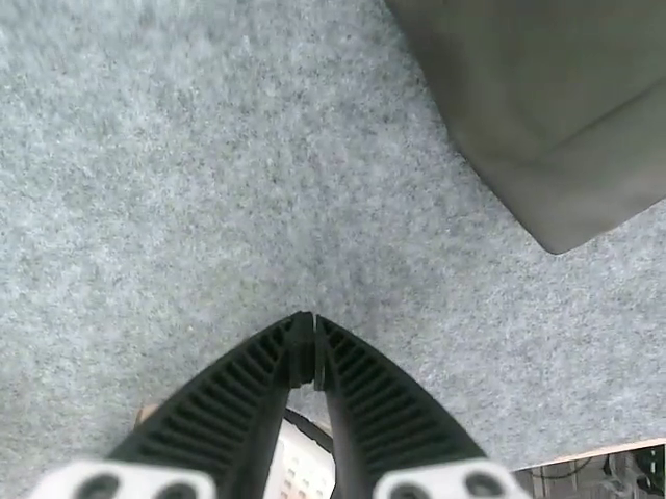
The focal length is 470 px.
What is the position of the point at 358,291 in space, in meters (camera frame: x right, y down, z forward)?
(0.007, 0.021, 0.234)

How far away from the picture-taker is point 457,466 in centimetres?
7.8

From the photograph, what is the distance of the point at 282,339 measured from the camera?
0.399ft

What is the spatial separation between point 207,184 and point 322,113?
0.061 meters

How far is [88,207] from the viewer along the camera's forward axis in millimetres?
218

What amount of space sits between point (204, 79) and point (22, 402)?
0.686ft

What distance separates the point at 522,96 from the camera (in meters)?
0.182

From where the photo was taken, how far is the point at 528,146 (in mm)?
188

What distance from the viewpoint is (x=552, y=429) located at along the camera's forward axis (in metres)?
0.265

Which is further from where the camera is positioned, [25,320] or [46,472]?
[46,472]

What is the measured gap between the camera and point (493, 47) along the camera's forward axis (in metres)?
0.177

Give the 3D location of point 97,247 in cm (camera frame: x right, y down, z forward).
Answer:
(-11.8, -0.1, 22.6)

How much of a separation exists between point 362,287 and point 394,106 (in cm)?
8.7

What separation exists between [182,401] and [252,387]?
0.015 meters

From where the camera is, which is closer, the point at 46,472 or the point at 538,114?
the point at 538,114

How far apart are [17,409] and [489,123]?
0.290 m

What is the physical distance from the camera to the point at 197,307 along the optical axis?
0.238 metres

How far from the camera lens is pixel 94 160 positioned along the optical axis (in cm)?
21.0

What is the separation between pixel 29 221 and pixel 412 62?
0.189m

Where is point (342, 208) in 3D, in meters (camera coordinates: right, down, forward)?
(0.000, -0.019, 0.217)

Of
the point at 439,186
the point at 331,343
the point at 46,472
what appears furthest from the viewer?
the point at 46,472

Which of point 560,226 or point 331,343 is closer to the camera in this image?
point 331,343

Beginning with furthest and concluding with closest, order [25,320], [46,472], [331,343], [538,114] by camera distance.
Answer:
[46,472]
[25,320]
[538,114]
[331,343]
